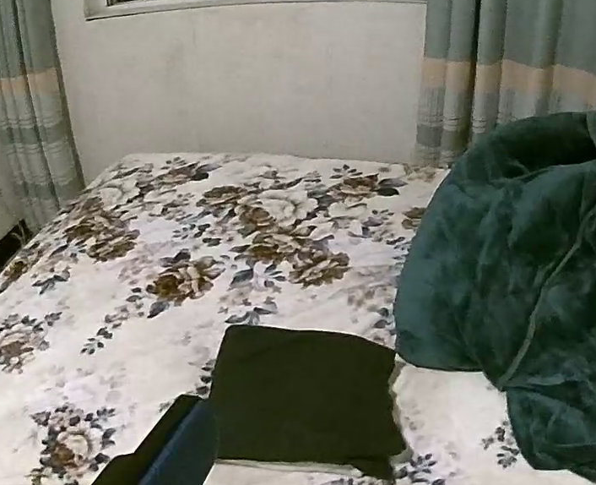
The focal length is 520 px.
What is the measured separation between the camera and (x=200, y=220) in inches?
54.91

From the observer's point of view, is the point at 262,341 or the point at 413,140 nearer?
the point at 262,341

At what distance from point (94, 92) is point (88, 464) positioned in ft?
5.66

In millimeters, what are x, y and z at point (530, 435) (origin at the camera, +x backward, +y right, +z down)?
(-748, 367, 321)

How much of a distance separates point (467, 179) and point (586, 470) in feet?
2.14

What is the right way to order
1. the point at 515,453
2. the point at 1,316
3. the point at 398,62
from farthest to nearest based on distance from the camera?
the point at 398,62 → the point at 1,316 → the point at 515,453

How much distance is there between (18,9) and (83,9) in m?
0.30

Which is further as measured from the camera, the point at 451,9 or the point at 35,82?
the point at 35,82

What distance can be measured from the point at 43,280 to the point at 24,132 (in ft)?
3.80

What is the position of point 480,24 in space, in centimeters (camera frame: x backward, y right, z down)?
(-139.3, 51.7, -66.2)

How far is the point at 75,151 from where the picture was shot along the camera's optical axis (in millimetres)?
2288

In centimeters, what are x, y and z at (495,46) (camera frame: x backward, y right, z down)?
(-143.1, 57.7, -61.0)

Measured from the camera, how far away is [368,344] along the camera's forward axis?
960 mm

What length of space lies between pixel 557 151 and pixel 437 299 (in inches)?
17.37

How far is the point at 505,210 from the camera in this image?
0.99 metres

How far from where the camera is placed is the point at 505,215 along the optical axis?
0.98 m

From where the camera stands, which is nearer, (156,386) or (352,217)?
(156,386)

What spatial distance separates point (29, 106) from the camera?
203.9 cm

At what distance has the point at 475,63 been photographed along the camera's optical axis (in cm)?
147.6

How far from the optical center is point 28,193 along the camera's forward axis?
2.25 metres

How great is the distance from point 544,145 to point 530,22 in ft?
1.90

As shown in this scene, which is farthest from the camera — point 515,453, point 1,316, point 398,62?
point 398,62

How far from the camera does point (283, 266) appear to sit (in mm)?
1195
